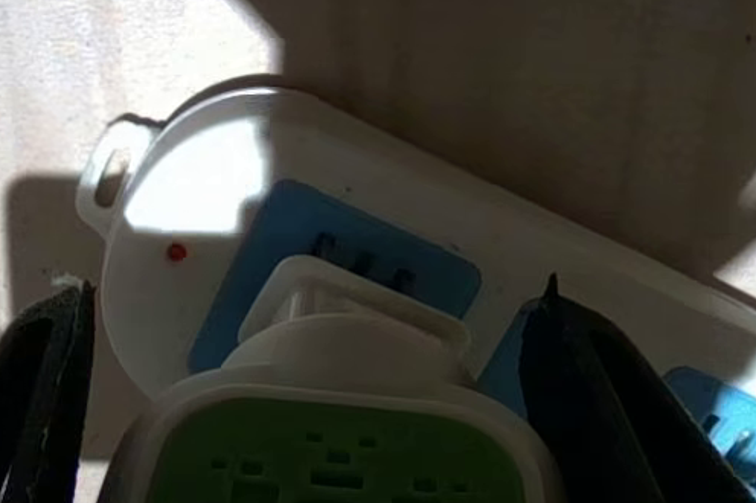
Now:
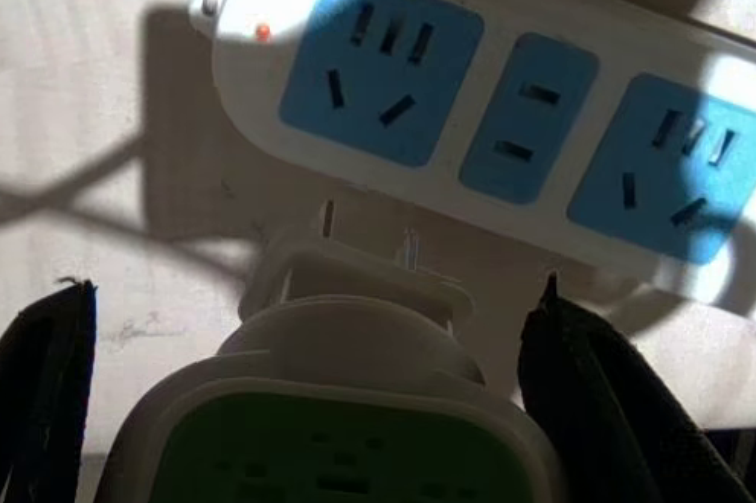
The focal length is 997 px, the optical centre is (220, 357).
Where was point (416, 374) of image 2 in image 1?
on the gripper
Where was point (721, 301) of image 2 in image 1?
out of view
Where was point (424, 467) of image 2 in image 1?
on the gripper
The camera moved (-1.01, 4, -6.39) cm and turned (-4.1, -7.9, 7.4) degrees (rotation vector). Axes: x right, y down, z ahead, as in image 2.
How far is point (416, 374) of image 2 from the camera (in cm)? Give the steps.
Match in image 1: it moves with the camera, so can't triangulate
Depth by eye ≈ 10.3 cm
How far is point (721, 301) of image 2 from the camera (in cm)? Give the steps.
Match in image 1: out of view, so can't triangulate
Depth by eye ≈ 23.0 cm
